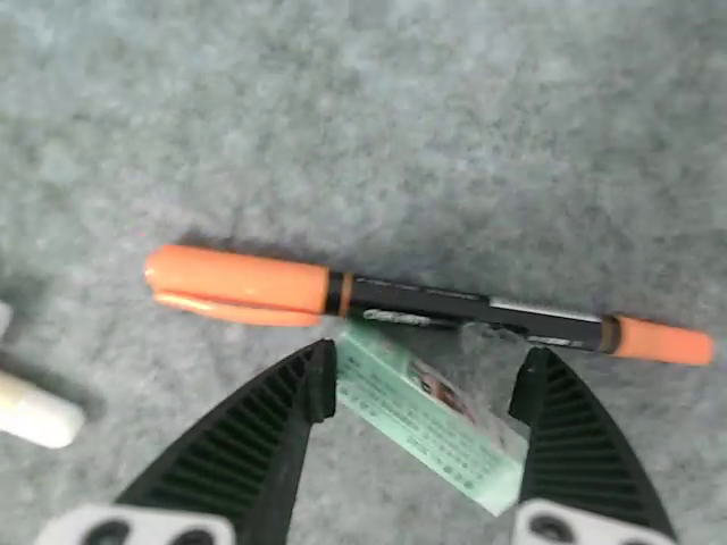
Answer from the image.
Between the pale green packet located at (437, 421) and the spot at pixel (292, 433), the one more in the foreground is the spot at pixel (292, 433).
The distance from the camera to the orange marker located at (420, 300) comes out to 4.8in.
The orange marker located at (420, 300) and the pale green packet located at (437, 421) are 1.2in apart.
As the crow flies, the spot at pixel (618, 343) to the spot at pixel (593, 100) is 2.4in.
